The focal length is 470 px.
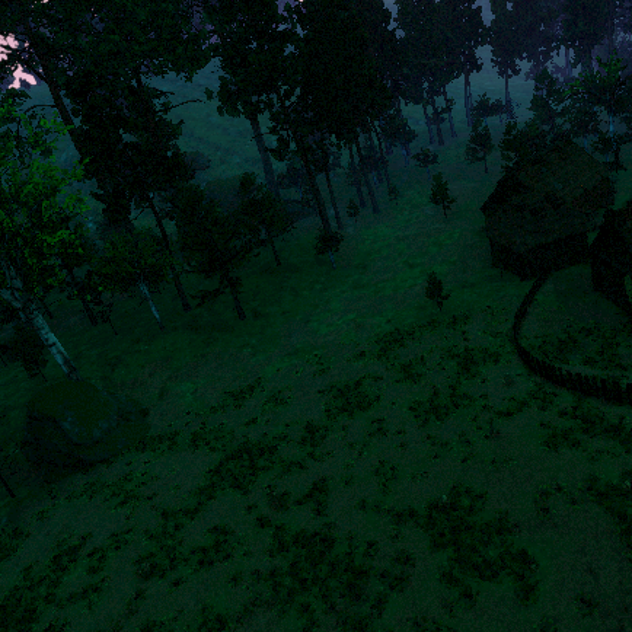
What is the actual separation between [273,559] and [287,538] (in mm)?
1122

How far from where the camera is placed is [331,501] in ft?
82.1

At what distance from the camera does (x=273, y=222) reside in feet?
172

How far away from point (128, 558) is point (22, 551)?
7543mm

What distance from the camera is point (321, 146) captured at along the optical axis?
57.5 meters

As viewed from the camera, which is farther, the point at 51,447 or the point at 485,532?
the point at 51,447

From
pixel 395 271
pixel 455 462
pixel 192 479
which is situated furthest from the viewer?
pixel 395 271

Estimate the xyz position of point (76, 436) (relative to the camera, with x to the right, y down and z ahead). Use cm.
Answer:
(-1641, 801, 3549)

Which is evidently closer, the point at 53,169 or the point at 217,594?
the point at 217,594

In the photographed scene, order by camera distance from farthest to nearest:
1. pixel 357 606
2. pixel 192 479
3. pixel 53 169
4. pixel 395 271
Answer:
pixel 395 271 → pixel 53 169 → pixel 192 479 → pixel 357 606

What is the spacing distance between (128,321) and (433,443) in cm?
3806

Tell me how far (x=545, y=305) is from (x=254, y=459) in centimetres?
2409

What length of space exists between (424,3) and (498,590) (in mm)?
83466

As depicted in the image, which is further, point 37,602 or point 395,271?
point 395,271

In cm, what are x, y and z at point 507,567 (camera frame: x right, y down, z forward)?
(759, 968, 1889)

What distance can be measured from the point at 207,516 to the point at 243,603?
611 centimetres

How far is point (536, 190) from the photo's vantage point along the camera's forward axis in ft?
133

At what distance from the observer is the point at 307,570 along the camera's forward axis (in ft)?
72.2

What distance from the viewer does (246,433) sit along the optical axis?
32.7m

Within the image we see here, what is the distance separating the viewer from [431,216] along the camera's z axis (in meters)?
62.7

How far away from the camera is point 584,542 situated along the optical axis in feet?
59.1

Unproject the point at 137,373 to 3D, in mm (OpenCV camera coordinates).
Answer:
(-15133, 4603, 42849)

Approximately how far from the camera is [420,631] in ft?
59.7
